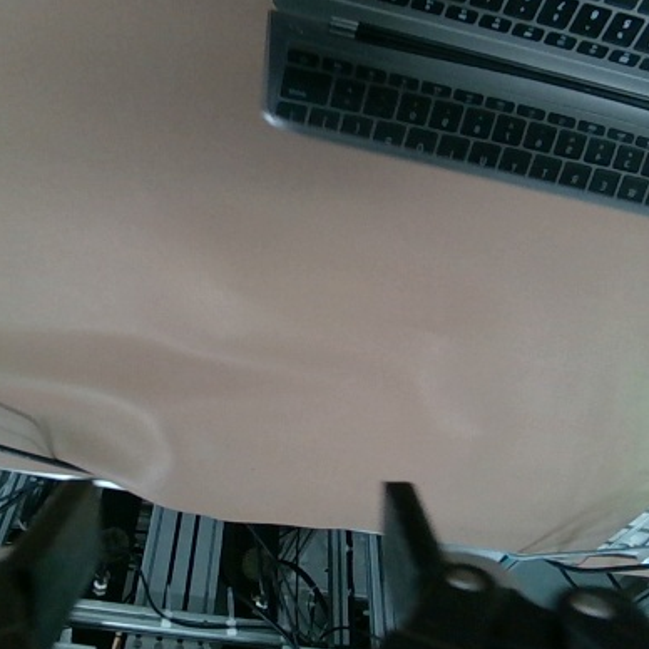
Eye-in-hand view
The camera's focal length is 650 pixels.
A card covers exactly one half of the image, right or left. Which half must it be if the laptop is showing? Left.
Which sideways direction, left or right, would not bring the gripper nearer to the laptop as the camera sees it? Left.
